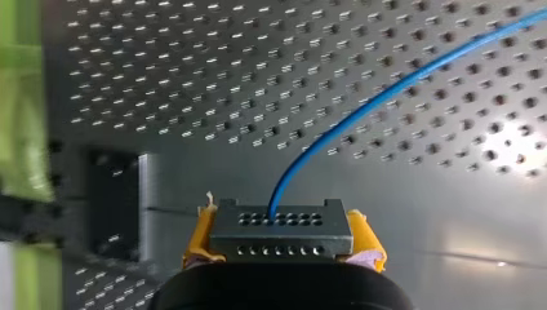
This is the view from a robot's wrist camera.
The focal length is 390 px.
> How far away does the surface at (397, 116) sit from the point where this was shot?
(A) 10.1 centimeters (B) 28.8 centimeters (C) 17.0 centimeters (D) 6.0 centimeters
(B)
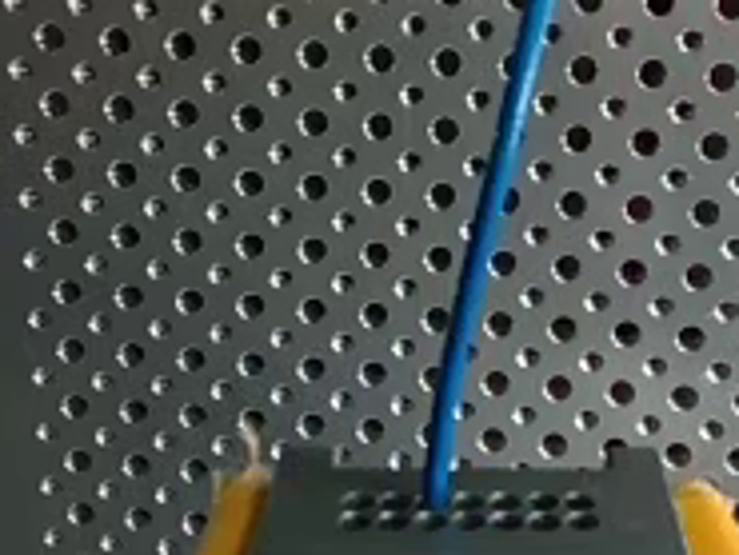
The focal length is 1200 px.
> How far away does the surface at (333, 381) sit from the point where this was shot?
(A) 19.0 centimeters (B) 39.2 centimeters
(B)
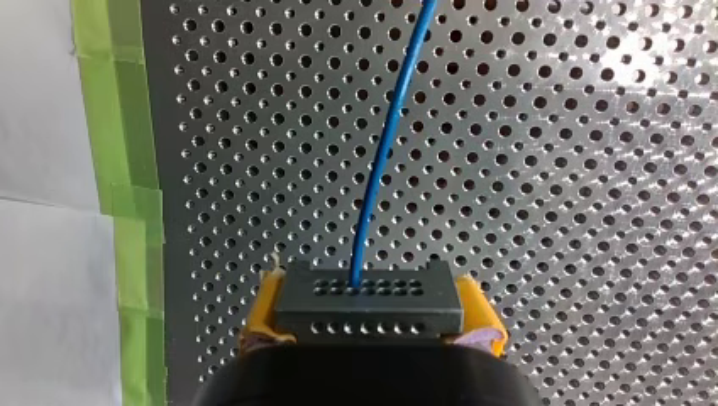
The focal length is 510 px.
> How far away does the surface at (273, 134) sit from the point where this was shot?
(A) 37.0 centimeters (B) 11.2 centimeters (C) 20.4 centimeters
(A)
